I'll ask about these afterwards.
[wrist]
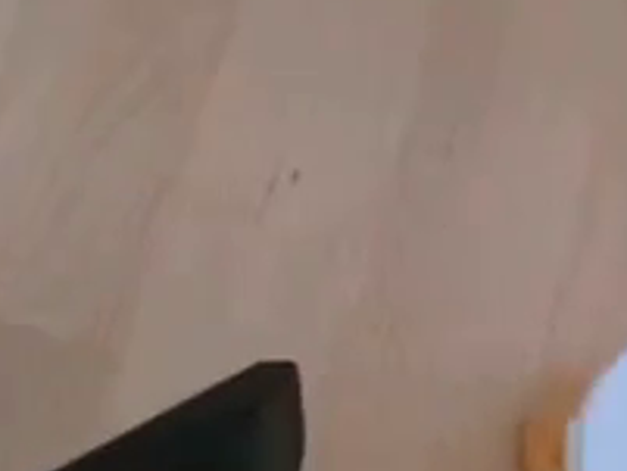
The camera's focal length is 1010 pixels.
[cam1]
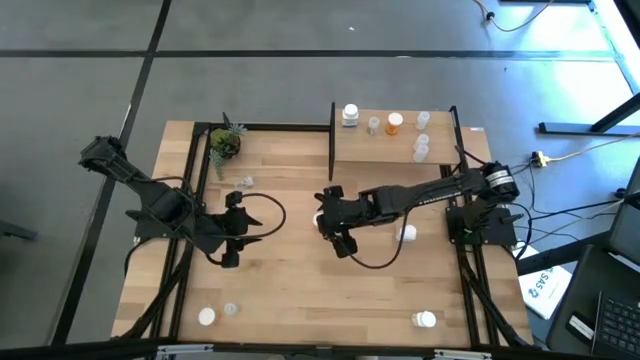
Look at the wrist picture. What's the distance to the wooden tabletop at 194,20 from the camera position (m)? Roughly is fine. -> Roughly 0.26 m.
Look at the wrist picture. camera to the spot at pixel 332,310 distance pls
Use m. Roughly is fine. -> Roughly 0.25 m.
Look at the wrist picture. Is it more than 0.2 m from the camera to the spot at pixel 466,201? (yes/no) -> Yes.
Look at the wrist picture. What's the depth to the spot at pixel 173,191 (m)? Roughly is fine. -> Roughly 0.25 m.
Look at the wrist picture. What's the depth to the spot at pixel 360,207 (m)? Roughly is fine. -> Roughly 0.25 m.
